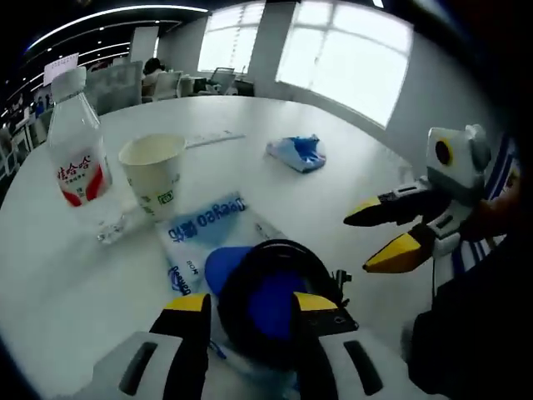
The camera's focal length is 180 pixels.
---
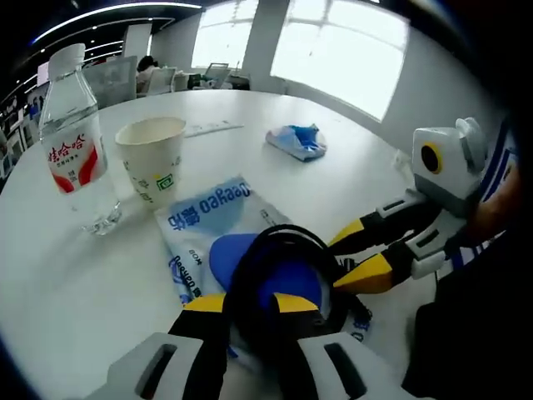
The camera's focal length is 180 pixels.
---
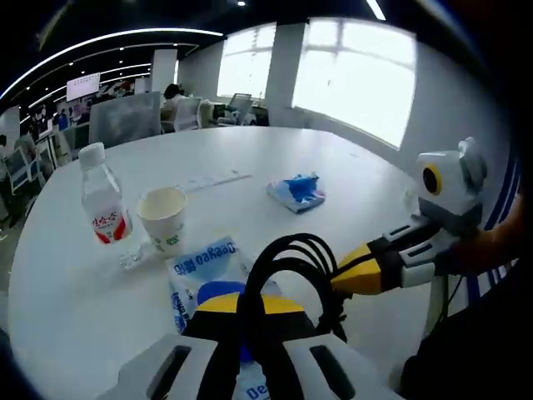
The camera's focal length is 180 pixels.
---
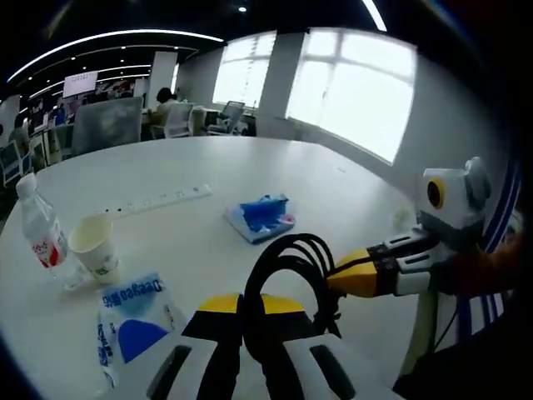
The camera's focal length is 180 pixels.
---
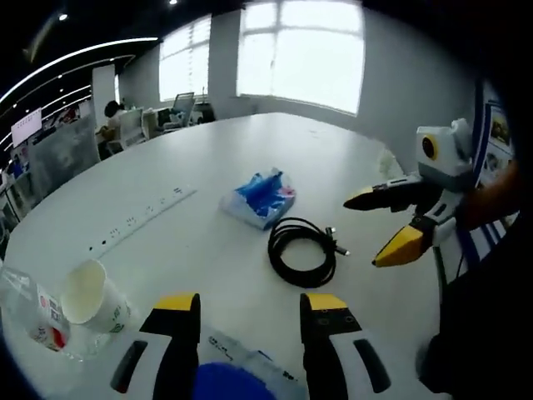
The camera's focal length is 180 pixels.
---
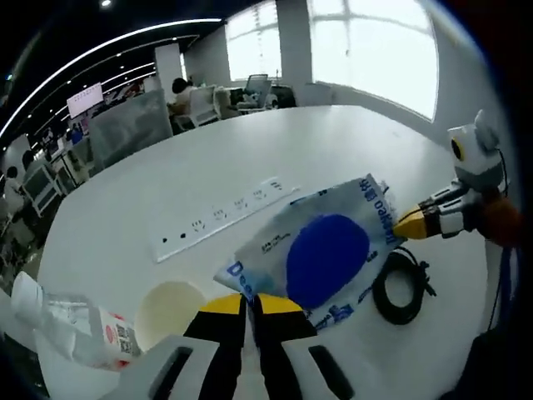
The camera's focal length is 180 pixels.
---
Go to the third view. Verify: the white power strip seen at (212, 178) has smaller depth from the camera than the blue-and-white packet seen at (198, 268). no
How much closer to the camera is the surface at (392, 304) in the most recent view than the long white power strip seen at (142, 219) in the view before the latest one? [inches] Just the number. 5.2
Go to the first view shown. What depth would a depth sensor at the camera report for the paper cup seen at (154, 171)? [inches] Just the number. 5.3
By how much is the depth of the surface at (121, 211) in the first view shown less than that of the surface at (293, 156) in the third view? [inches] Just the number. 17.2
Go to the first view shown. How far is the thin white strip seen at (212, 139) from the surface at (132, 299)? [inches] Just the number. 13.1
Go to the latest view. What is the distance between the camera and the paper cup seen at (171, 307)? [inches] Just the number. 5.5
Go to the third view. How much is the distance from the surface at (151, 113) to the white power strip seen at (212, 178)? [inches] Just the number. 27.7
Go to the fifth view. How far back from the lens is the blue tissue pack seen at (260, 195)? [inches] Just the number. 12.4
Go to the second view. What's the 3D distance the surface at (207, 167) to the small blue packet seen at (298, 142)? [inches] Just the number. 6.8
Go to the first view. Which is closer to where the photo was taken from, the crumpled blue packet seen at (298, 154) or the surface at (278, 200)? surface at (278, 200)
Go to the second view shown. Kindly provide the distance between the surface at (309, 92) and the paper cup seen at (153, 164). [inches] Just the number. 94.2
